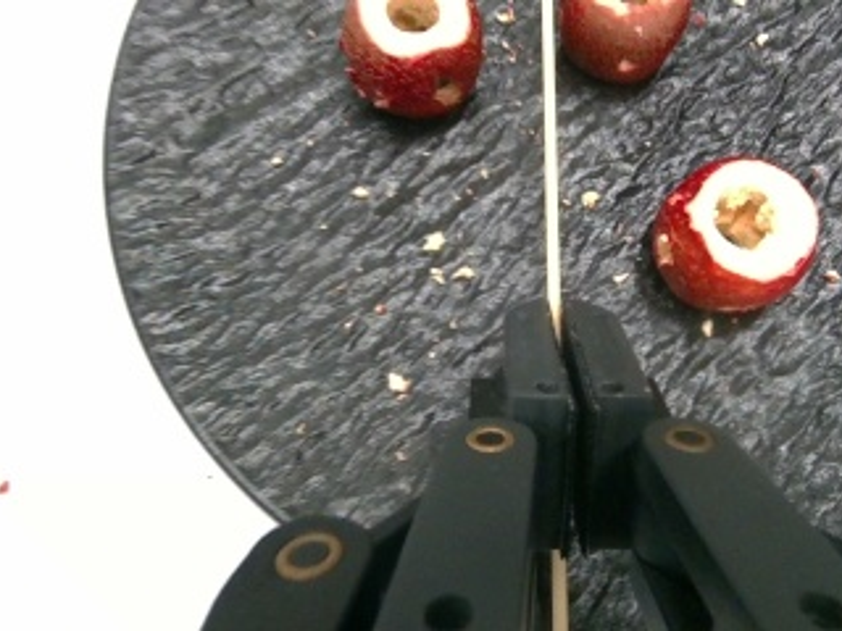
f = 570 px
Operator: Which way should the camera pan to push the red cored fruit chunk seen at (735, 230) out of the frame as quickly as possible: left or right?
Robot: Left.
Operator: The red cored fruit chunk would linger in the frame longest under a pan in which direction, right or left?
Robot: Right.
